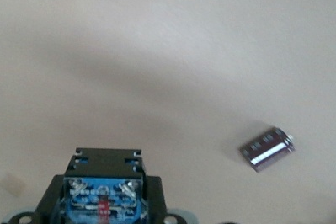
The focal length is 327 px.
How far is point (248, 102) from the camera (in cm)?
38.5
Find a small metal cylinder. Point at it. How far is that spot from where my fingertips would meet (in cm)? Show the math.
Where the fingertips would meet: pixel (108, 195), depth ≈ 16.4 cm
Small metal cylinder: pixel (266, 150), depth ≈ 36.5 cm
Ahead = object depth - fingertip depth = 36.5 - 16.4 = 20.1 cm
Right of the fingertips ≈ 16.4 cm
Down from the fingertips ≈ 2.4 cm
Straight-line distance = √(ahead² + right² + down²) = √(20.1² + 16.4² + 2.4²) = 26.1 cm
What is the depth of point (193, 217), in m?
0.40
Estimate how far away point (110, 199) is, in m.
0.14
